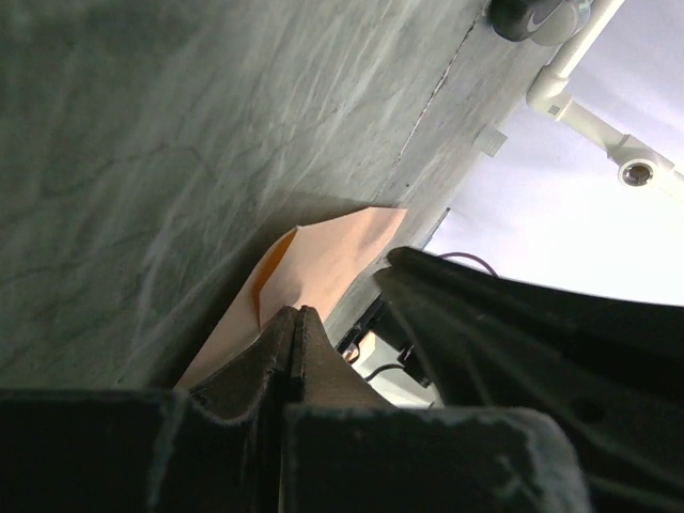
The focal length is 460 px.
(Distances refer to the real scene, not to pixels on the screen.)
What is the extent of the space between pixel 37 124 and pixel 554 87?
62.0cm

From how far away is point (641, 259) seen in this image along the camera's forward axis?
764 mm

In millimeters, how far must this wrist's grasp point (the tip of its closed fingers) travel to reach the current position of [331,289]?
40

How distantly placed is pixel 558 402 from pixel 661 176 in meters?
0.511

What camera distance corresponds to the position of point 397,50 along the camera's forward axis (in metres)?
0.088

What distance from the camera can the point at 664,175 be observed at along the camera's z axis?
542 millimetres

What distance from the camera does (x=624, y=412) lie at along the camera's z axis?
135 mm

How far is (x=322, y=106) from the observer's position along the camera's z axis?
7.4cm

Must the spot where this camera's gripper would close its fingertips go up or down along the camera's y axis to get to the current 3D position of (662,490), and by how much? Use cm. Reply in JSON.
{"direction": "down", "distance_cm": 4.1}

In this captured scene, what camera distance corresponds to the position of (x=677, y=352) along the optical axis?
5.60 inches

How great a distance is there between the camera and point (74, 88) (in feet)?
0.108

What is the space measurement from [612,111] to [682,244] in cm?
23.1

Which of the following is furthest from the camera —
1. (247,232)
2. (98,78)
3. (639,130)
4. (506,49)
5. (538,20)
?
(639,130)

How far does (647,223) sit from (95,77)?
0.856 metres

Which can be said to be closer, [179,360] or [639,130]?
[179,360]

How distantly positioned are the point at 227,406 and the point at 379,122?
73 mm

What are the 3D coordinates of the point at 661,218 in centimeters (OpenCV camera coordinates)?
(48.2, -5.7, 72.4)

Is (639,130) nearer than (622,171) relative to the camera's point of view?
No

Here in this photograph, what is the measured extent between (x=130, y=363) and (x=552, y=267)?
34.42 inches

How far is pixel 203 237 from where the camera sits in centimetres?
6.7

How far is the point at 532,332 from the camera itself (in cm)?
16.0

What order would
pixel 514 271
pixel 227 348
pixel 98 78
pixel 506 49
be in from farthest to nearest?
pixel 514 271 > pixel 506 49 > pixel 227 348 > pixel 98 78

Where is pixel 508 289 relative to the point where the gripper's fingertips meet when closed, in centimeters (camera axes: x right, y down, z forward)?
(7.3, -0.7, 1.7)

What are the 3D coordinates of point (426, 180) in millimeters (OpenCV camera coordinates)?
(47, -43, 263)

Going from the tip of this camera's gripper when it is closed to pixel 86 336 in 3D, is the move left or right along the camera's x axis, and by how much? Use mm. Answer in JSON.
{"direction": "left", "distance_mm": 17}

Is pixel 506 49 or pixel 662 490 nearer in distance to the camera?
pixel 662 490

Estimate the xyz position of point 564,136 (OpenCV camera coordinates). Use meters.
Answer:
(0.343, -0.186, 0.733)
